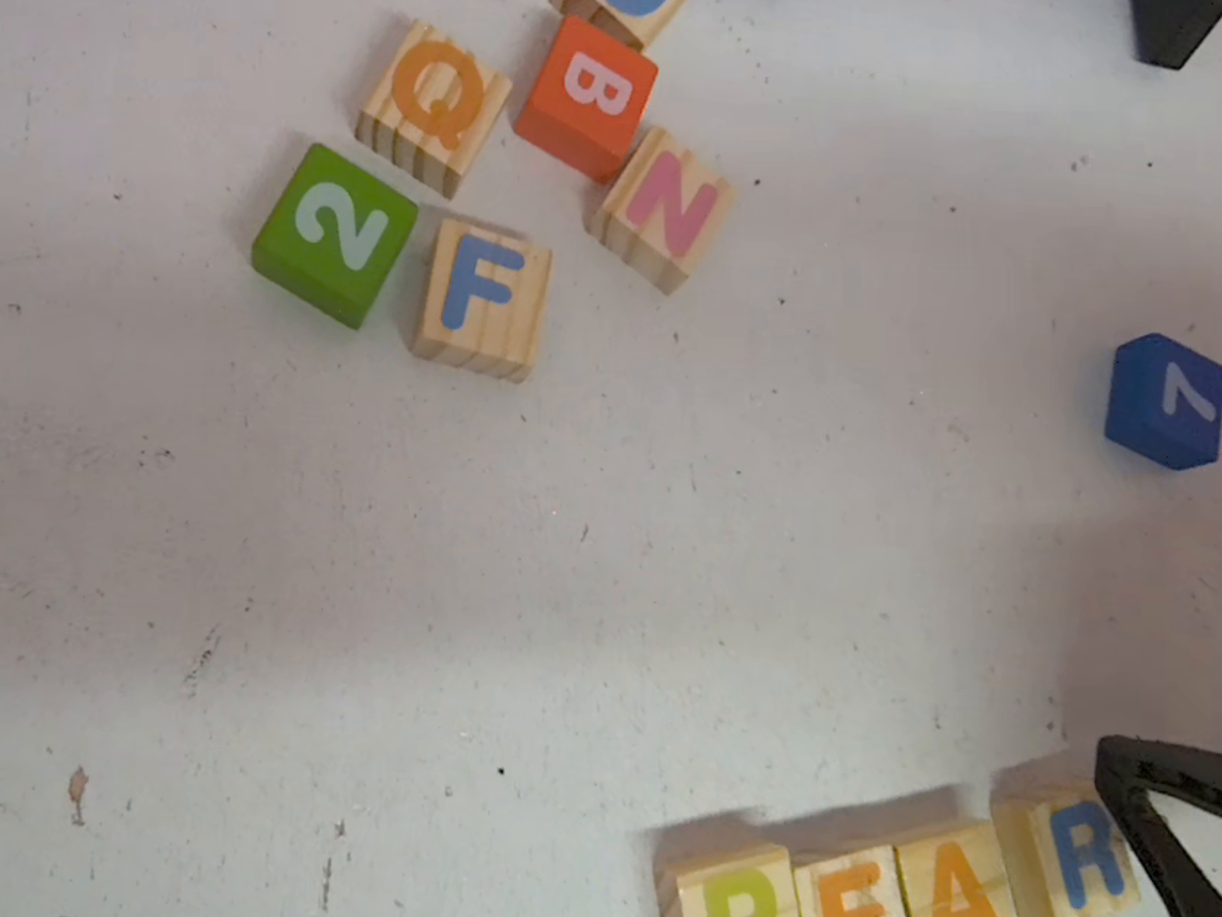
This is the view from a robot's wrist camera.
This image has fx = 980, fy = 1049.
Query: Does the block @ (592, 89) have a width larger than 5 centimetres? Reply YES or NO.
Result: NO.
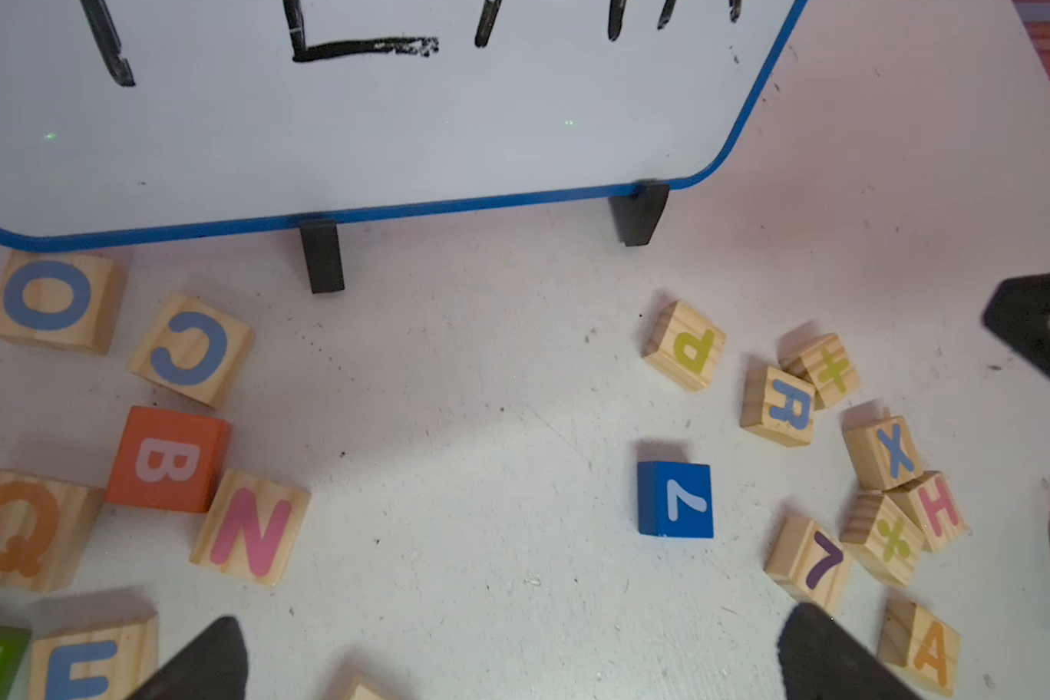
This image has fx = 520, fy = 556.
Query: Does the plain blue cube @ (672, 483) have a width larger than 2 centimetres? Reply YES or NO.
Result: YES.
